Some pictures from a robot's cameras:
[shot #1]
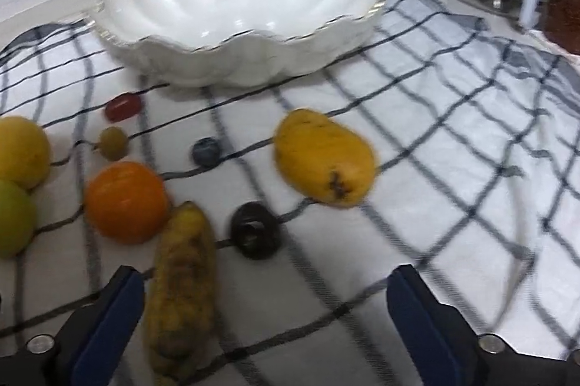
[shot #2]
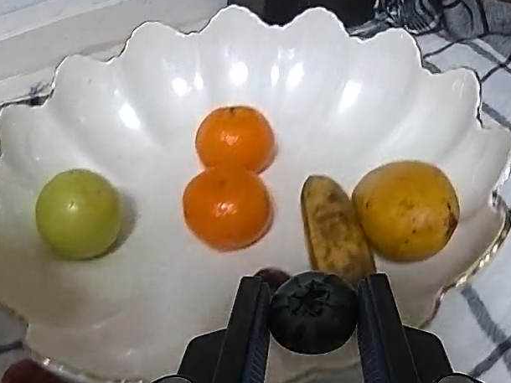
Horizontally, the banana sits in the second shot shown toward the right.
